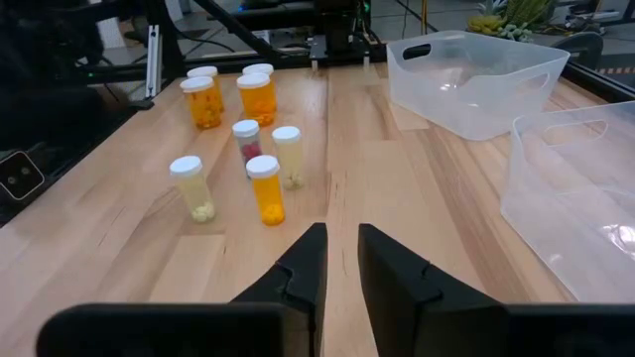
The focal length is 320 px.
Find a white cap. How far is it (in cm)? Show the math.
Position in the image: (263, 167)
Edges: (247, 172), (277, 161)
Size in pixels = sqrt((277 - 247)^2 + (172 - 161)^2) = 32 px
True size: about 2.6 cm
Distance from the camera = focal length * true size / size in pixels = 320 * 2.6 / 32 = 26.0 cm
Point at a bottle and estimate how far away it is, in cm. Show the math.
Position in the image: (186, 168)
Edges: (182, 157), (201, 222)
Size in pixels = sqrt((201 - 182)^2 + (222 - 157)^2) = 68 px
True size: about 6.4 cm
Distance from the camera = focal length * true size / size in pixels = 320 * 6.4 / 68 = 30.1 cm
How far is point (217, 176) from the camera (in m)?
0.372
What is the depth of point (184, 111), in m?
0.545
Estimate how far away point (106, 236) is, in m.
0.303
